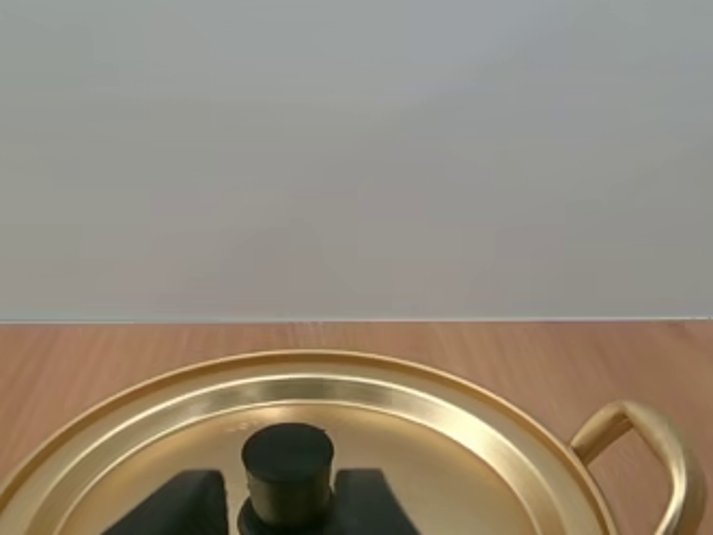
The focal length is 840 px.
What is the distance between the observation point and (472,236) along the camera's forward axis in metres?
0.429

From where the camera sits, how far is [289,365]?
289mm

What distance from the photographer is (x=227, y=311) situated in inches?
17.49

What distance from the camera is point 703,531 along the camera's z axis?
31.4 centimetres

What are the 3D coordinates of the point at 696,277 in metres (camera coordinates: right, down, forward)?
(0.182, 0.005, 0.444)

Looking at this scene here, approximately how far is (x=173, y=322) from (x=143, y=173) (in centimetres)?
8.4

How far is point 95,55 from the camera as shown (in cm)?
37.9

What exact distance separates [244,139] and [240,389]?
15.8 cm

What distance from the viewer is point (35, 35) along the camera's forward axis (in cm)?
37.4

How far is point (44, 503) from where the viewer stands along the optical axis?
0.235 meters

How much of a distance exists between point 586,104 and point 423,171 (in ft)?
0.275

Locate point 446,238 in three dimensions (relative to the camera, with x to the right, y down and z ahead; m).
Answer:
(0.046, -0.015, 0.429)

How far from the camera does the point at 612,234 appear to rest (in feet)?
1.413

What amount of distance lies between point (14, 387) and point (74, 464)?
0.163 meters
